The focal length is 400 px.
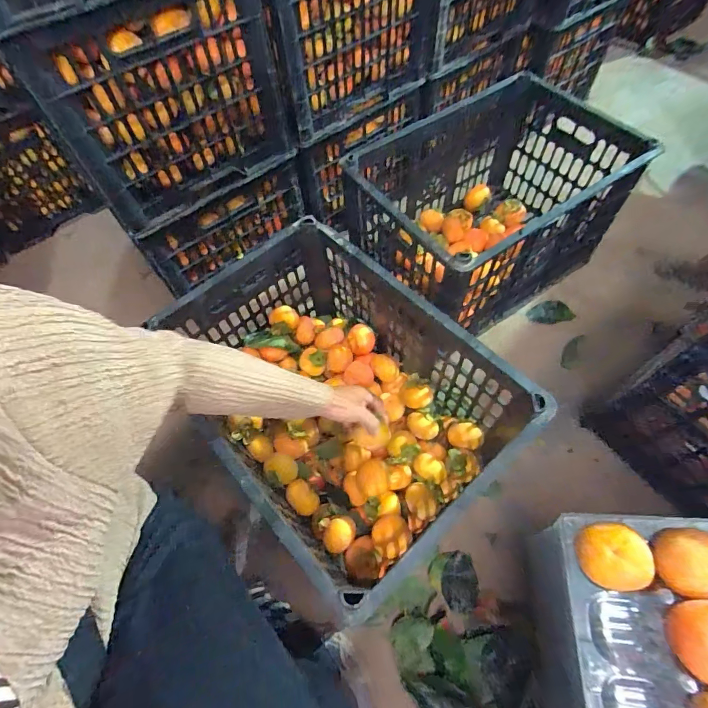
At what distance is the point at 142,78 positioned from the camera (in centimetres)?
54.7

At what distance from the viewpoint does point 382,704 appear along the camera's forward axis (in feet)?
1.906

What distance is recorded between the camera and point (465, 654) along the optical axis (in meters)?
0.588

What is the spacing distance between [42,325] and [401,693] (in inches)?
26.58

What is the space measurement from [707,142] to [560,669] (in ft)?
5.026

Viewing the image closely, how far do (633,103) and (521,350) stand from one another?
1.200 meters

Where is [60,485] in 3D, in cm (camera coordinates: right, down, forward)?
(-15.0, 6.7, 20.3)

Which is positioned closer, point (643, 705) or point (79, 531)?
point (79, 531)

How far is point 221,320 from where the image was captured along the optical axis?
687 millimetres

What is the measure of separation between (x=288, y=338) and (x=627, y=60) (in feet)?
5.735

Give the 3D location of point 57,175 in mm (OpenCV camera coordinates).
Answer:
(-773, -465, 1036)

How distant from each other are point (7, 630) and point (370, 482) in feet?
1.476

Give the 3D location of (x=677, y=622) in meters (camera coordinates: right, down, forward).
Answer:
(0.276, 0.229, 0.339)

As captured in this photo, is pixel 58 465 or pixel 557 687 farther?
pixel 557 687

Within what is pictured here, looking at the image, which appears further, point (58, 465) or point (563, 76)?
point (563, 76)

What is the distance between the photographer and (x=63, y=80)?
0.501 meters

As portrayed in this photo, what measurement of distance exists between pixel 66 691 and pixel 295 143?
0.833m

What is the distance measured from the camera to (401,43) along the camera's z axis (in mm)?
796

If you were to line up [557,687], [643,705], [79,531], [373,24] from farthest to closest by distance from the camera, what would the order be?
[373,24] > [557,687] > [643,705] > [79,531]

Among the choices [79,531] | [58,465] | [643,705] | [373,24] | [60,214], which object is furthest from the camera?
[60,214]

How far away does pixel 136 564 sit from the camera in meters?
0.372

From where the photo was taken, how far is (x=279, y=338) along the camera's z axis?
748 mm

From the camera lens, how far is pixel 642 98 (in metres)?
1.404
